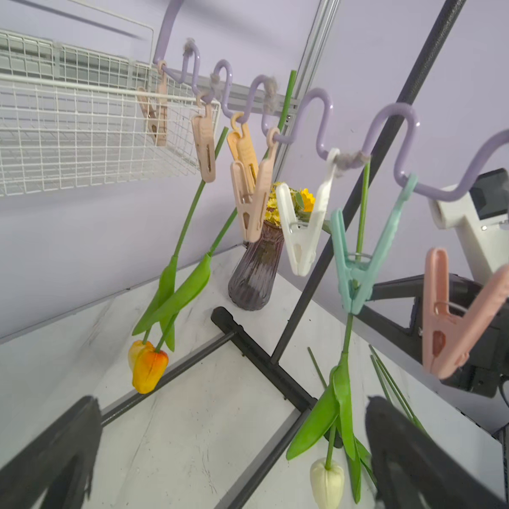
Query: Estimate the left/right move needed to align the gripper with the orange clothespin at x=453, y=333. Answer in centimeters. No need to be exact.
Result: right: 11cm
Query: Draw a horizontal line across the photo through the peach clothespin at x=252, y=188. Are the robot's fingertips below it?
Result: yes
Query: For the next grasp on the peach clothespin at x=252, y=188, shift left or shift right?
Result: right
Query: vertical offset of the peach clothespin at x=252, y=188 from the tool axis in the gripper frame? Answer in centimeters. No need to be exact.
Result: up: 3cm
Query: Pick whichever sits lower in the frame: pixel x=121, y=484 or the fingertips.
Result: pixel x=121, y=484
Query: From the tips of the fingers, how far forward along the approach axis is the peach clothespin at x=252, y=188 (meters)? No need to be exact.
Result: 0.15m
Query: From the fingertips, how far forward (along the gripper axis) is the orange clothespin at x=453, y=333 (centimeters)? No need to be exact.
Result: 5cm
